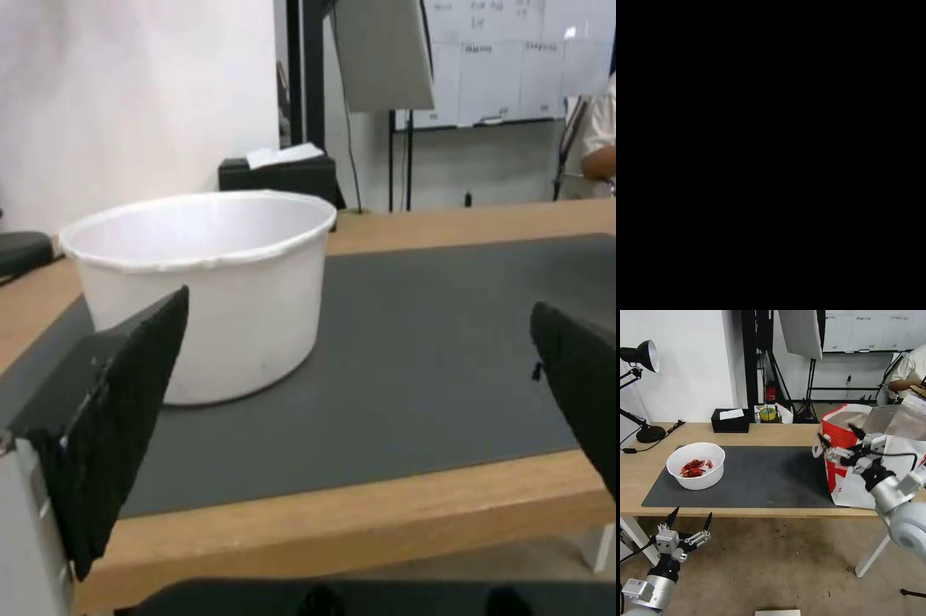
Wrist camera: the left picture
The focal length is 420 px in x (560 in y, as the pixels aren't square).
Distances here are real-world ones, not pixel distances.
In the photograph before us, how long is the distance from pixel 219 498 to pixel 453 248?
0.473 m

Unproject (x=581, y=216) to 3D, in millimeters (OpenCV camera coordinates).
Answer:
(519, -129, 757)

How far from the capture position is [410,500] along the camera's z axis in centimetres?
24.6

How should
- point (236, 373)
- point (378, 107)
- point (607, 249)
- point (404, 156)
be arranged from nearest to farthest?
point (236, 373) → point (607, 249) → point (378, 107) → point (404, 156)

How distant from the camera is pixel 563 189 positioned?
211.0 centimetres

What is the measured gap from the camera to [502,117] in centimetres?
284.1

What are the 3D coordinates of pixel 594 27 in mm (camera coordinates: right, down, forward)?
(1999, -1473, 2785)

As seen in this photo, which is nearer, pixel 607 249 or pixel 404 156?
pixel 607 249

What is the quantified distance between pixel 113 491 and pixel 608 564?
1435mm

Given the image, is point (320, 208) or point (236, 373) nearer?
point (236, 373)

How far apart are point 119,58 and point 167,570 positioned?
28.77 inches

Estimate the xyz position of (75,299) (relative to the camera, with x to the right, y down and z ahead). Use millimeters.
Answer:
(-287, -8, 524)

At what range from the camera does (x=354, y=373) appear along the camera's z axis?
1.139 feet

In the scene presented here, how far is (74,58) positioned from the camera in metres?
0.745

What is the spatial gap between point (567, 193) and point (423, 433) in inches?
88.53

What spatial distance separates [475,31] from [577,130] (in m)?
1.011

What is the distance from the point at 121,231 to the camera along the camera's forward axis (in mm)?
423

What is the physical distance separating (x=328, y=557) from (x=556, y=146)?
11.632ft

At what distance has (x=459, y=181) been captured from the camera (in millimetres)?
3080

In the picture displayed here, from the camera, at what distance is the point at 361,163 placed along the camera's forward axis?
9.796 feet

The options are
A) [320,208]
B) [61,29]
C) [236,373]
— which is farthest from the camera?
[61,29]

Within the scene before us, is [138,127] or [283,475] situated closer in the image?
[283,475]

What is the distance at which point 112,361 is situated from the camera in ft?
0.292
